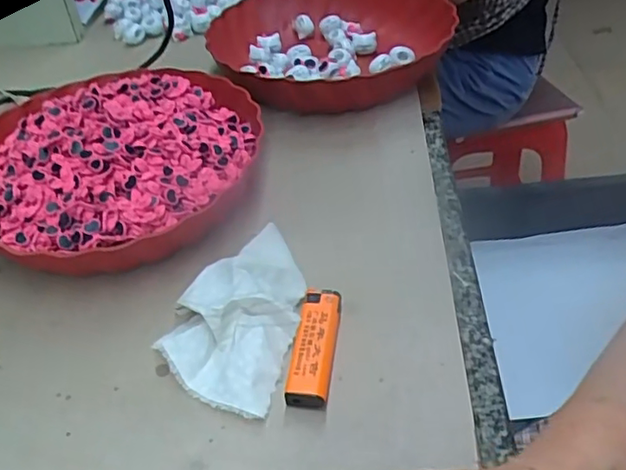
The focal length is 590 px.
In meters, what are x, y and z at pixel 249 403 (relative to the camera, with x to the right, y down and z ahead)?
(-0.035, 0.094, 0.329)

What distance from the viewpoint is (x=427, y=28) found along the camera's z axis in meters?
0.664

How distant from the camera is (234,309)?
359 mm

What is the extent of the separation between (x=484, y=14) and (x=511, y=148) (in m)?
0.301

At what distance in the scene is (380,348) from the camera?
0.358 metres

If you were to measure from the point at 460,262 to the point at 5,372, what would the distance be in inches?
12.03

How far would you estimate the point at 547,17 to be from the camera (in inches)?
40.18

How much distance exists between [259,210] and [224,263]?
3.68 inches

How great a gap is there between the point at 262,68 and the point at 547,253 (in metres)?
0.421

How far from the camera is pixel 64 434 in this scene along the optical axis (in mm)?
332

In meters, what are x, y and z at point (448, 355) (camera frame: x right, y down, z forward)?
(0.081, 0.072, 0.350)

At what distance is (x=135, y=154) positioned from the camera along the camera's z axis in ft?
1.408

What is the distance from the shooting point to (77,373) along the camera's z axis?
36.2 cm

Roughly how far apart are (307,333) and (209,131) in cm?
20.5

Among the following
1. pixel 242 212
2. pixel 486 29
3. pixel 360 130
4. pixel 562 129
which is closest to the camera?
pixel 242 212

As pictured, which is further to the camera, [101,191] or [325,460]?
[101,191]

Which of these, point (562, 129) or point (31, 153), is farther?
point (562, 129)

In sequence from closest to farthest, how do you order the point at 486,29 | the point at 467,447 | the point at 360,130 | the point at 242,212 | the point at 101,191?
1. the point at 467,447
2. the point at 101,191
3. the point at 242,212
4. the point at 360,130
5. the point at 486,29

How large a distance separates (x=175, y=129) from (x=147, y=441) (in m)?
0.240

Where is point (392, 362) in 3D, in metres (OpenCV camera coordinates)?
(0.047, 0.075, 0.349)

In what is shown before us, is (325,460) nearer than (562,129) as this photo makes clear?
Yes

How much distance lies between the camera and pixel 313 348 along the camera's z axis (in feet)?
1.137

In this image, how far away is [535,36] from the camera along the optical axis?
40.06 inches
